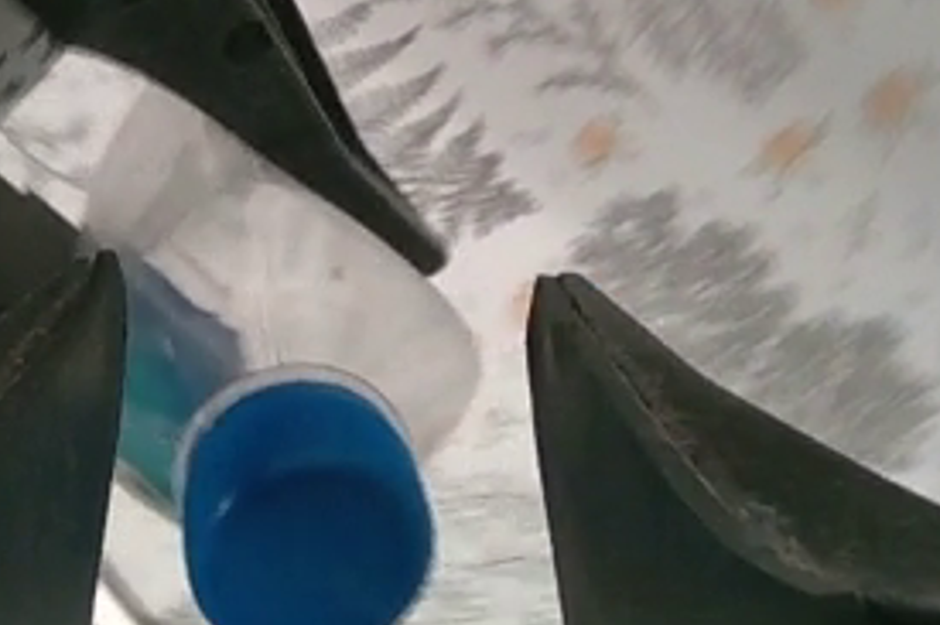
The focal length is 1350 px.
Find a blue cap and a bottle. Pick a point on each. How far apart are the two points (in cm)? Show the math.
Blue cap: at (309, 520), depth: about 15.5 cm
Bottle: at (292, 367), depth: about 18.2 cm
Gap in the image plane: about 1.3 cm
Depth gap = 18.2 - 15.5 = 2.7 cm
Straight-line distance = sqrt(gap in the image plane^2 + depth gap^2) = sqrt(1.3^2 + 2.7^2) = 3.0 cm
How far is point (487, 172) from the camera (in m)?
0.47
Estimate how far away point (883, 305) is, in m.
0.41
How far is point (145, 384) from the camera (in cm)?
19.3
